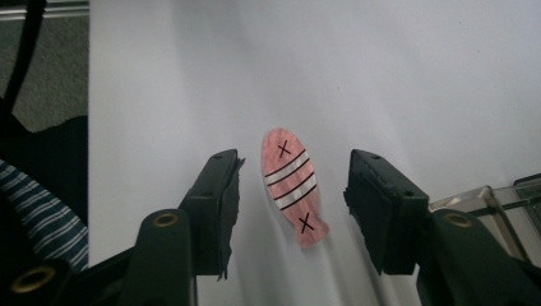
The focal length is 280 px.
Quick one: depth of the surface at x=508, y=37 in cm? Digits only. 19.4
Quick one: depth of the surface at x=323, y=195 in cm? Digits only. 13.1
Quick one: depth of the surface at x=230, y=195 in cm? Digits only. 8.2
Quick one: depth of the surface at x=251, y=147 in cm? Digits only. 13.6
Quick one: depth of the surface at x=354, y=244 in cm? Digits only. 12.4
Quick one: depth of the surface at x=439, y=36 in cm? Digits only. 18.6
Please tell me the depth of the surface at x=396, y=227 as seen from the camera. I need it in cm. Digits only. 6.8
